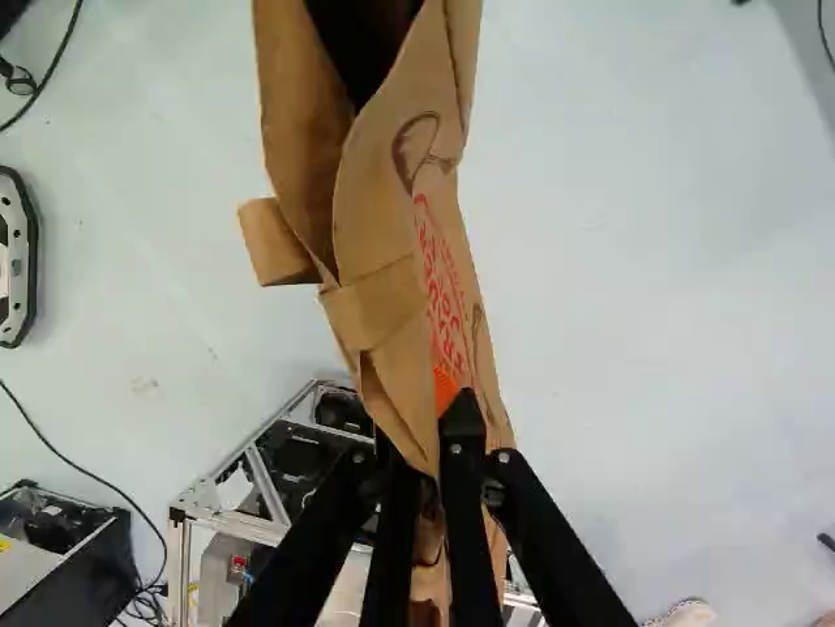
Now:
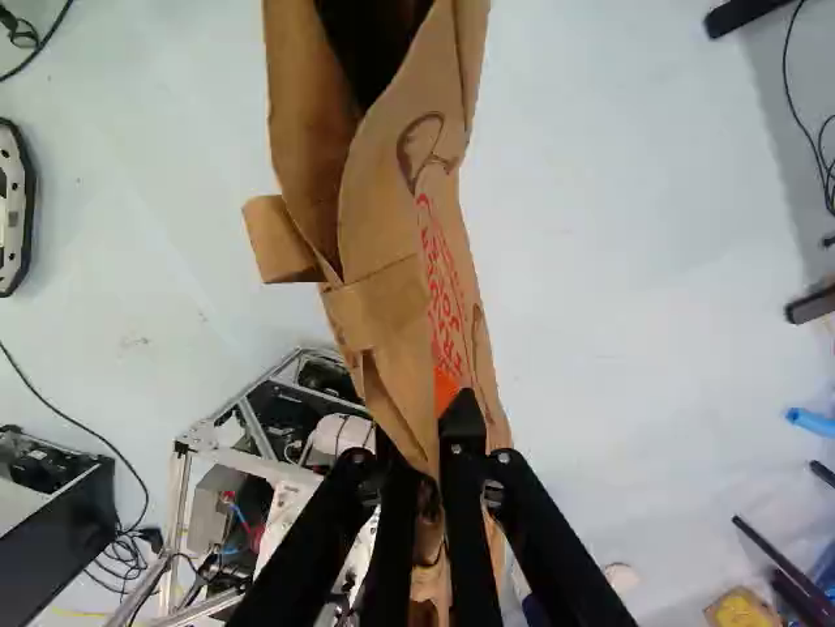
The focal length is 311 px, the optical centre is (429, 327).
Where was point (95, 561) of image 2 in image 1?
[118, 619]
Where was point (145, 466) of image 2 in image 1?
[162, 518]
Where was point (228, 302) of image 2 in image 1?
[238, 336]
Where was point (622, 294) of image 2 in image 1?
[670, 291]
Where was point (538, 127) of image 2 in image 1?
[555, 117]
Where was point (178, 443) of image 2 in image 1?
[172, 509]
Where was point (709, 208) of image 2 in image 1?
[757, 186]
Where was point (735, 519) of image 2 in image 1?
[821, 537]
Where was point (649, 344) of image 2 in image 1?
[706, 345]
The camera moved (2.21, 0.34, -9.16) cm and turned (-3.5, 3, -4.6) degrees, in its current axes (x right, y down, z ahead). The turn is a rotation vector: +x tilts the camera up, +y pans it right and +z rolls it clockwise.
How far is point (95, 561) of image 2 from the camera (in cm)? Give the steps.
Match in image 1: (118, 619)
Lens distortion: too large to triangulate
Depth ≈ 131.0 cm
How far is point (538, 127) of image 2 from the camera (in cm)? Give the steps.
Match in image 1: (555, 117)
Lens distortion: small
Corrected for the turn = (555, 117) rotated by (3.5, -3, 4.6) degrees = (559, 104)
Parallax in y = 104 − 127 = -23 px
Pixels from centre = 104 − 327 = -223 px
Depth = (focal length × move down − pixels from centre × move ahead) ÷ parallax = (311 × 0.34 − (-223) × (-9.16)) ÷ (-23) = (105.74 − 2042.68) ÷ (-23) = -1936.94 ÷ (-23) = 84.2 cm
